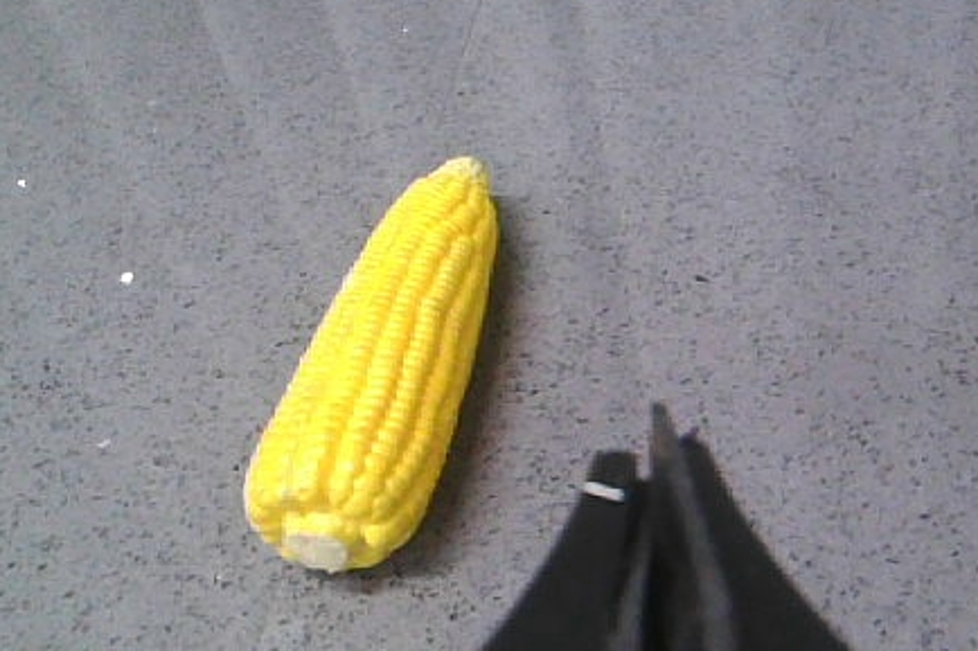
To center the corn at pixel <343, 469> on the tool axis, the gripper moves 8.2 cm to the left and 9.5 cm down.
